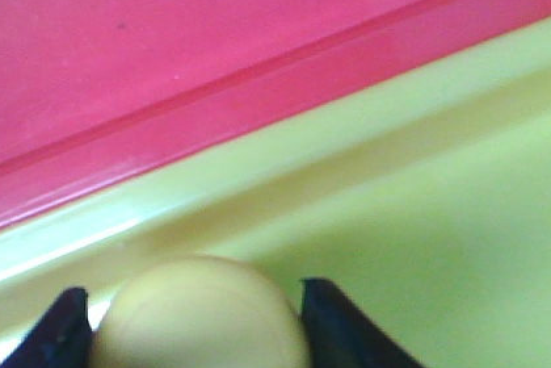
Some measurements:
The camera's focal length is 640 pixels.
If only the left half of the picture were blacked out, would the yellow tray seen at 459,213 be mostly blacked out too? No
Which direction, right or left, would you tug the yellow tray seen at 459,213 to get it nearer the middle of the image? Left
